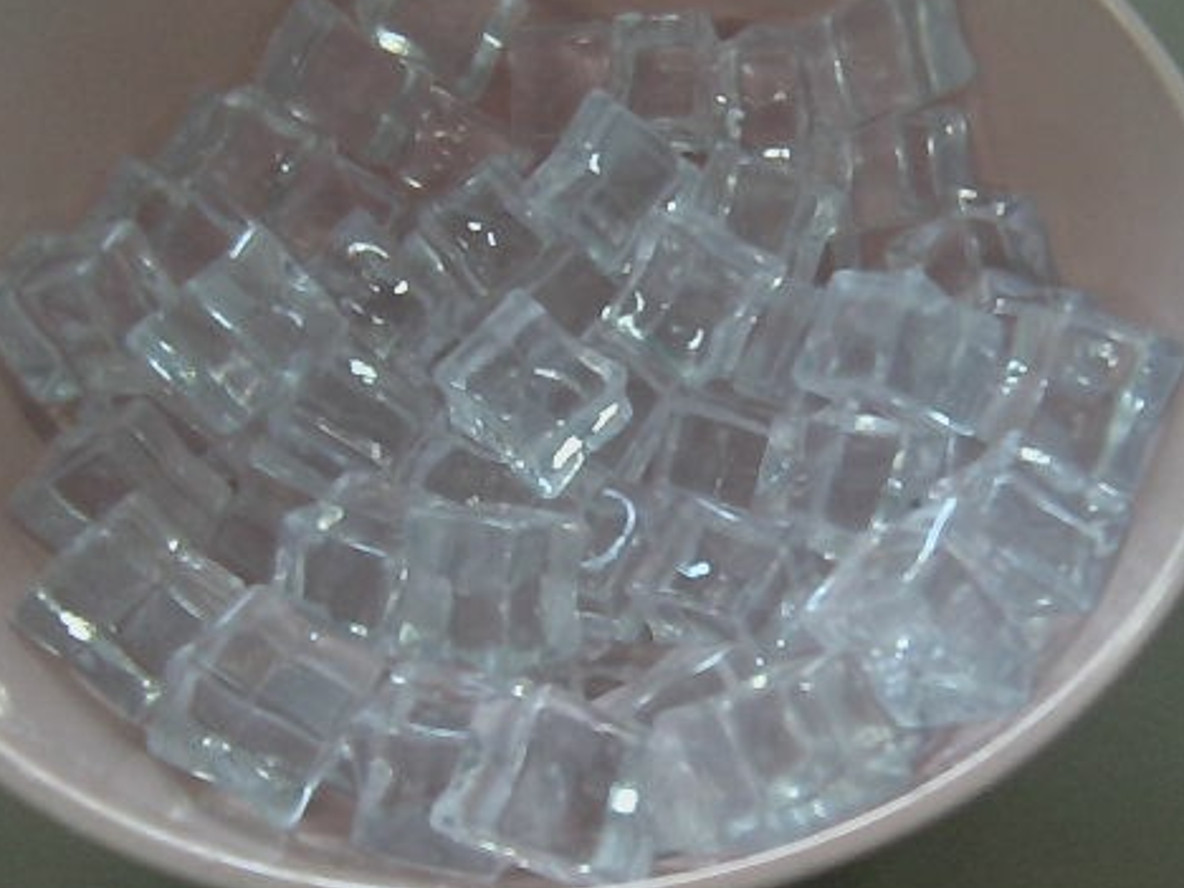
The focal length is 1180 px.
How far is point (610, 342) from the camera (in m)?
0.206
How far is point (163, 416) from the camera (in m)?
0.195
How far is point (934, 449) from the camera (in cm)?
18.8
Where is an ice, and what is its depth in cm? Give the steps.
Position in the image: (125, 593)
Endpoints: (73, 665), (183, 534)
Apparent span = sqrt((183 - 73)^2 + (665 - 534)^2) = 171 px
Physical span: about 2.6 cm
Depth = focal length * physical span / apparent span = 1180 * 2.6 / 171 = 17.9 cm
